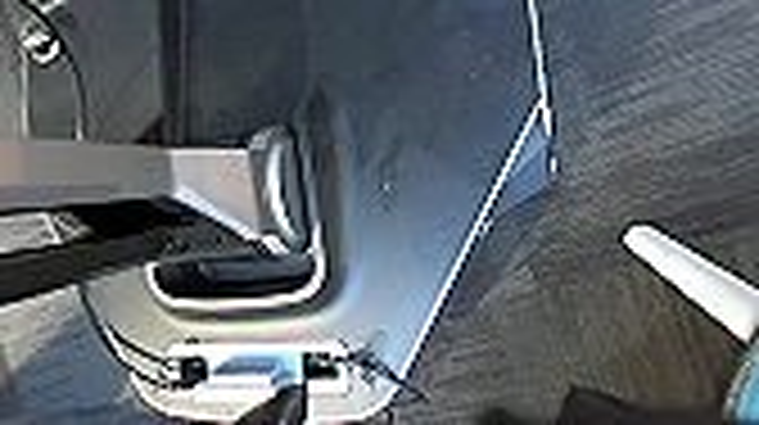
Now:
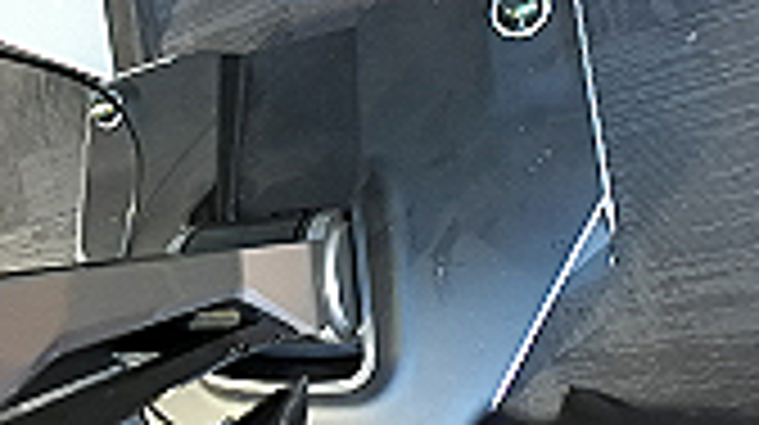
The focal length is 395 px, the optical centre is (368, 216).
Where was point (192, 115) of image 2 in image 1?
[132, 41]
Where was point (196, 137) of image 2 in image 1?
[138, 65]
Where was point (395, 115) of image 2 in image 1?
[338, 29]
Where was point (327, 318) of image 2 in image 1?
[272, 228]
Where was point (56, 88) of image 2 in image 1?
out of view
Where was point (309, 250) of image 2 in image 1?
[247, 157]
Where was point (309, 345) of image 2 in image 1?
[265, 266]
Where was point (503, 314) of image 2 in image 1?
[446, 219]
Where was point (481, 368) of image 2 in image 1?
[426, 272]
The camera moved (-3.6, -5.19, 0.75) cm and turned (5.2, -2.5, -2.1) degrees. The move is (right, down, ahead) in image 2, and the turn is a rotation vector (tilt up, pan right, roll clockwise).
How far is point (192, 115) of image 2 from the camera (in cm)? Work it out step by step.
Match in image 1: (132, 41)
Lens distortion: small
With the camera's turn undone = (132, 41) rotated by (-5.2, 2.5, 2.1) degrees = (168, 78)
Shift in y = 78 - 115 = -37 px
Pixels from centre = 78 - 216 = -138 px
Depth = (focal length × move down - pixels from centre × move ahead) / shift = (395 × (-5.19) - (-138) × 0.75) / (-37) = (-2050.05 - (-103.5)) / (-37) = -1946.55 / (-37) = 52.6 cm
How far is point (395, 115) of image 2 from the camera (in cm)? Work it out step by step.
Match in image 1: (338, 29)
Lens distortion: small
With the camera's turn undone = (338, 29) rotated by (-5.2, 2.5, 2.1) degrees = (362, 71)
Shift in y = 71 - 115 = -44 px
Pixels from centre = 71 - 216 = -145 px
Depth = (focal length × move down - pixels from centre × move ahead) / shift = (395 × (-5.19) - (-145) × 0.75) / (-44) = (-2050.05 - (-108.75)) / (-44) = -1941.3 / (-44) = 44.1 cm
